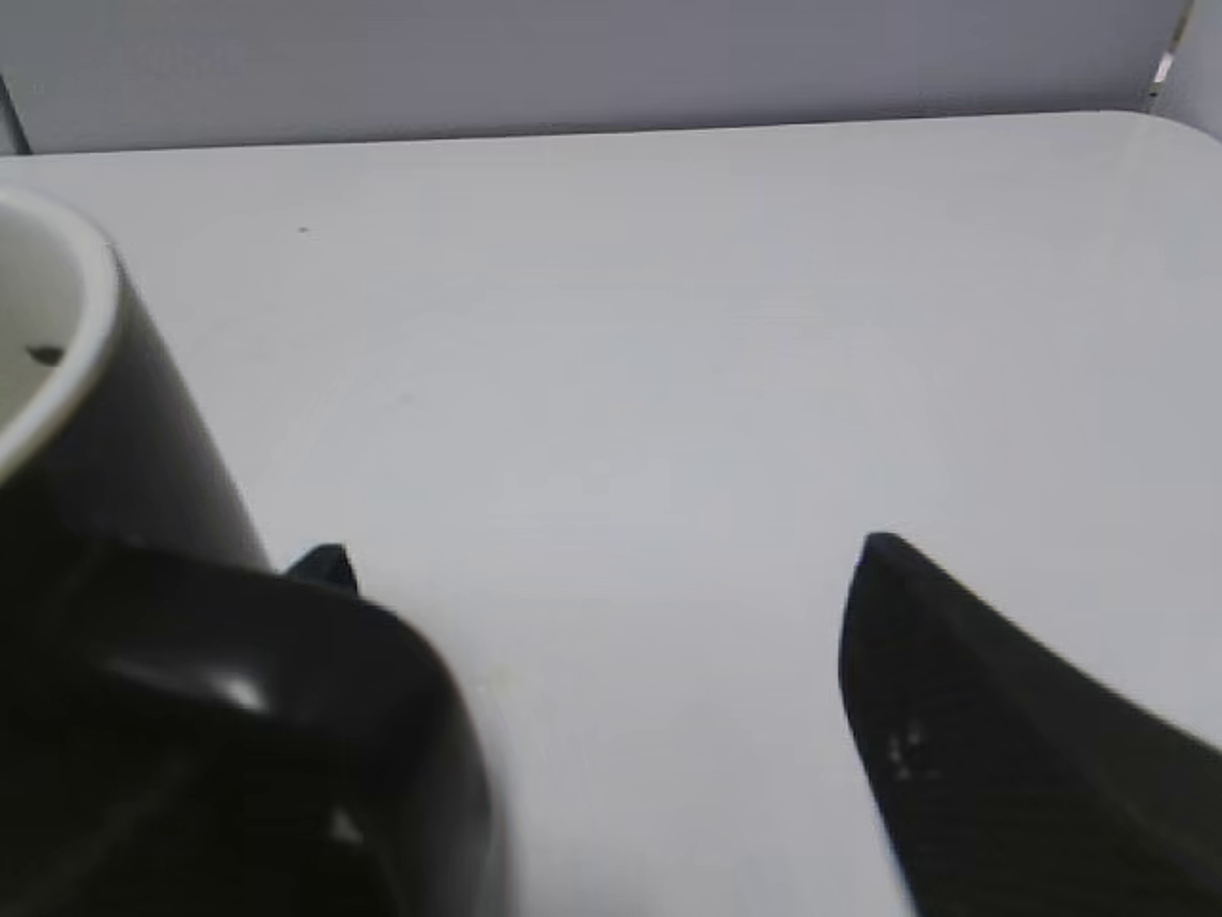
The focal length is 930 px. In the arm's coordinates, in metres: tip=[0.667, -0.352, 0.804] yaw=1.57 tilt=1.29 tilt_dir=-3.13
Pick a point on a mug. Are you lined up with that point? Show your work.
Mug: at (77, 440)
Spot straight below the gripper: (610, 748)
Gap right in the image ≈ -0.042 m
Gap up in the image ≈ -0.019 m, ignoring height (the point only appears above the landing spot because of the viewpoint)
Image right, in the arm's axes = (cos(yaw), sin(yaw)) = (cos(1.57), sin(1.57)) = (0.001, 1.000)
Image up, in the arm's axes = (-sin(yaw), cos(yaw)) = (-1.000, 0.001)
Move = gap right × image right + gap up × image up = -0.042 × (0.001, 1.000) + (-0.019) × (-1.000, 0.001) = (0.019, -0.042) m
Goal = tip + move = (0.667, -0.352) + (0.019, -0.042) = (0.686, -0.394) m
Length of the move = √(0.019² + (-0.042)²) = 0.046 m
Lined up (within 0.02 m)? 0.046 ≥ 0.02, so no
